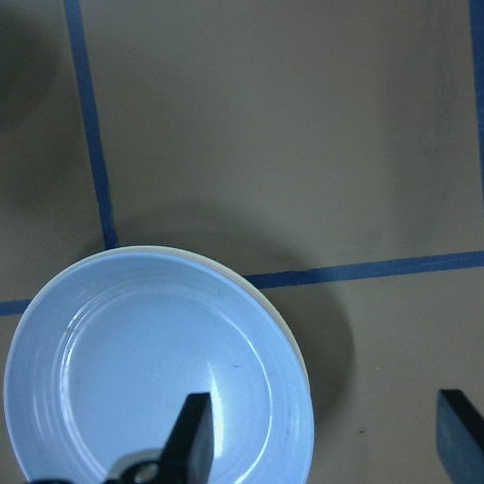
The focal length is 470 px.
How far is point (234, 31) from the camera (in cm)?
28.5
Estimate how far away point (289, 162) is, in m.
0.29
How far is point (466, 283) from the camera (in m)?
0.29
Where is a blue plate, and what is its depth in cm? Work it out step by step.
Location: (139, 326)
Endpoints: (7, 365), (303, 365)
Span in the image = 303 - 7 = 296 px
True span ~ 18.7 cm
Distance = focal length * true span / span in the image = 470 * 18.7 / 296 = 29.7 cm
